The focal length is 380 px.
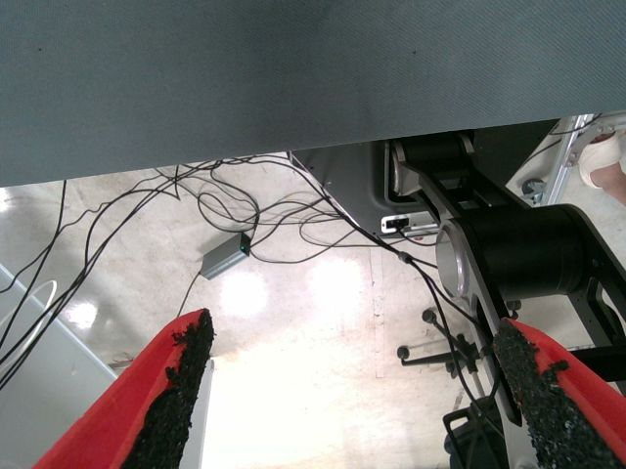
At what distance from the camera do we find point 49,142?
17.9 cm

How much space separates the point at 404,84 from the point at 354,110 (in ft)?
0.083

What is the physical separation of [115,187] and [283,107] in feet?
3.711

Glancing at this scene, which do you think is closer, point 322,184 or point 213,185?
point 322,184

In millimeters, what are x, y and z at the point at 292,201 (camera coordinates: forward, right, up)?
(1253, -88, 120)

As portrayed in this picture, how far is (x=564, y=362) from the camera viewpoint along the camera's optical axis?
0.245 ft

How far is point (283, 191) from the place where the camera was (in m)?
1.220

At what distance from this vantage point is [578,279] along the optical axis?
0.466 m

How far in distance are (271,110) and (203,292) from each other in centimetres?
144.7

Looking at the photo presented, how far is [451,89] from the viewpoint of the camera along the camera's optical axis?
6.95 inches

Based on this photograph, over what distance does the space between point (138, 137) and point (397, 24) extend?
0.420 feet

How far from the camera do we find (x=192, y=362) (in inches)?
3.15

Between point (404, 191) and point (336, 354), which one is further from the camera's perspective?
point (336, 354)

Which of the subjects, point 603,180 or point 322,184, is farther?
point 603,180

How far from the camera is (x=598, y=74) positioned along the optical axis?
6.97 inches

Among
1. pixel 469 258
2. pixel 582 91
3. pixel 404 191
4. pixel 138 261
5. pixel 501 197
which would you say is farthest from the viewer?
pixel 138 261

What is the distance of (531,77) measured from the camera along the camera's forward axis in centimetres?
17.6

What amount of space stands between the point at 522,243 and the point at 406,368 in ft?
5.814

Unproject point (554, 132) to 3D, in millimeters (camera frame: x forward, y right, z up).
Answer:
(1123, 699, 317)

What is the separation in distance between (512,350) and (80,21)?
186mm

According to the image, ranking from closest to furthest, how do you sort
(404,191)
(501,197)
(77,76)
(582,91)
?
(77,76)
(582,91)
(501,197)
(404,191)

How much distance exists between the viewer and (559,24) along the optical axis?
6.35 inches

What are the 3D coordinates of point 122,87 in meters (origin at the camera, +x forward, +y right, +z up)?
(0.164, -0.086, 0.066)
